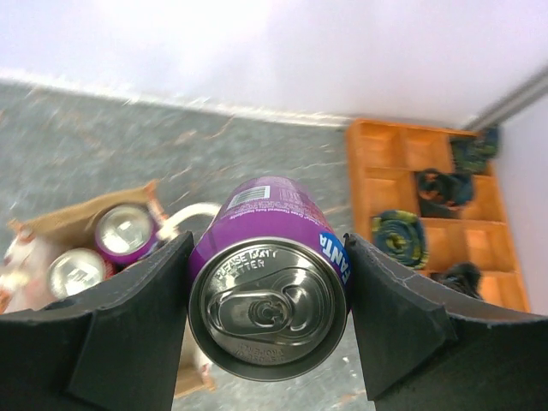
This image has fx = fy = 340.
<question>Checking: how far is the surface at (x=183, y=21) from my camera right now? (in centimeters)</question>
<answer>Approx. 41.3 cm.</answer>
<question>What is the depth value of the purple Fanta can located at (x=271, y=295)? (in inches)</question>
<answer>Approx. 4.5 in.</answer>
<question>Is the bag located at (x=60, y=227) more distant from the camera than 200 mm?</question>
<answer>Yes.</answer>
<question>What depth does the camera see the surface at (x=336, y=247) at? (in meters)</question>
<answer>Approx. 0.123 m.</answer>
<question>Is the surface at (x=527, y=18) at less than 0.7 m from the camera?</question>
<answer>Yes.</answer>
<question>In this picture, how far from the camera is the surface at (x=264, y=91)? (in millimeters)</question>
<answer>Approx. 530 mm.</answer>
